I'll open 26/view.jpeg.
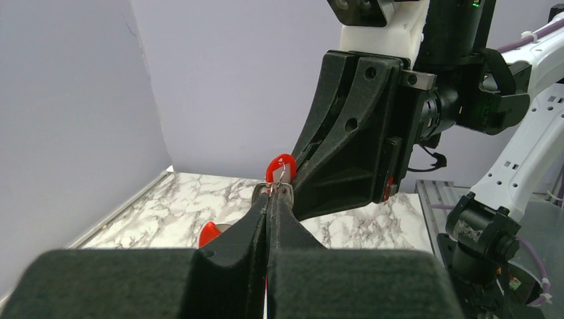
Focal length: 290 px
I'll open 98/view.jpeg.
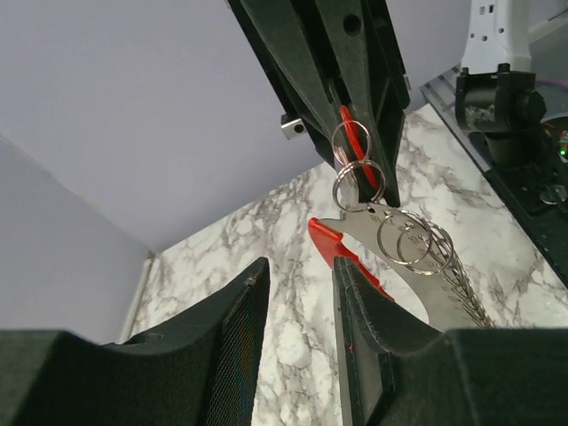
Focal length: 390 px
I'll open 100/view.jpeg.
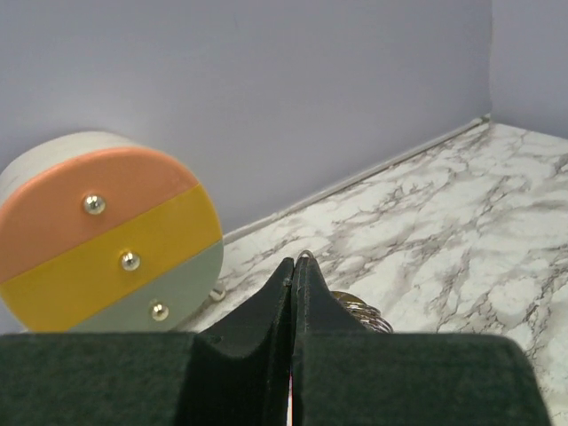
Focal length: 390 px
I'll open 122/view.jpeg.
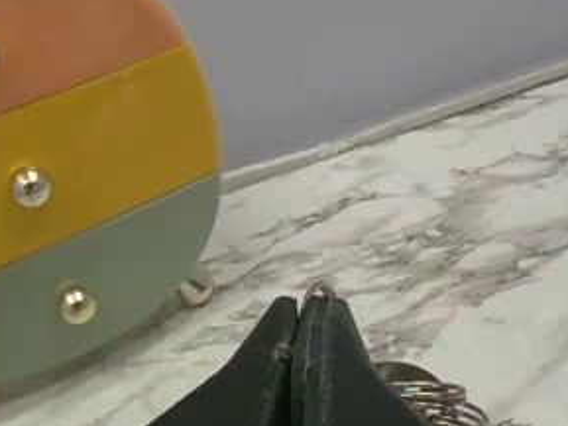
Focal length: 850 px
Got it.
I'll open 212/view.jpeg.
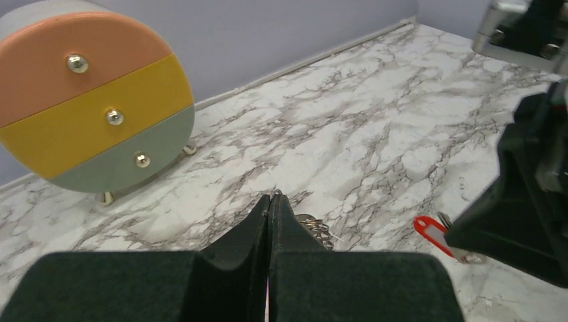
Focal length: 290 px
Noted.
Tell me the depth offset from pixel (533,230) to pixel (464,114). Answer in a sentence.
The depth of pixel (464,114) minus the depth of pixel (533,230) comes out to 32.6 cm.

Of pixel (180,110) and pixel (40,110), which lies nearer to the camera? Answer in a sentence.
Between pixel (180,110) and pixel (40,110), the one more in the foreground is pixel (40,110).

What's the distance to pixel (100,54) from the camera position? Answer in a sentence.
The distance between the camera and pixel (100,54) comes out to 34.2 cm.

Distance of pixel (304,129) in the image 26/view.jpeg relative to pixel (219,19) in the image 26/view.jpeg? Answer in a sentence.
Pixel (219,19) in the image 26/view.jpeg and pixel (304,129) in the image 26/view.jpeg sit about 62.9 cm from each other.

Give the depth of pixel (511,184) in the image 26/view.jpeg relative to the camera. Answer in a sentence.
From where the picture was taken, pixel (511,184) in the image 26/view.jpeg is about 40.4 cm away.

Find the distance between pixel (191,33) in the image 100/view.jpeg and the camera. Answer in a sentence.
The distance between the lens and pixel (191,33) in the image 100/view.jpeg is 55.8 cm.

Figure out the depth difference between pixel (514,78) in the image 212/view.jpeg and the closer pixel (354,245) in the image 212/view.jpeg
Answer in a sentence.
Pixel (514,78) in the image 212/view.jpeg sits deeper in the scene than pixel (354,245) in the image 212/view.jpeg, by 19.3 cm.

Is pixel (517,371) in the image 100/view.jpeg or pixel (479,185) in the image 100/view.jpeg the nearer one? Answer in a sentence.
Between pixel (517,371) in the image 100/view.jpeg and pixel (479,185) in the image 100/view.jpeg, the lens is nearest to pixel (517,371) in the image 100/view.jpeg.

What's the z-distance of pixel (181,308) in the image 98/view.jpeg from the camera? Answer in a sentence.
The camera depth at pixel (181,308) in the image 98/view.jpeg is 73.9 cm.

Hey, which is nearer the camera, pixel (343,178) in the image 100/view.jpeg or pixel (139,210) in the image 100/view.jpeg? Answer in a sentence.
Of the two, pixel (343,178) in the image 100/view.jpeg and pixel (139,210) in the image 100/view.jpeg, the one nearest the camera is pixel (139,210) in the image 100/view.jpeg.

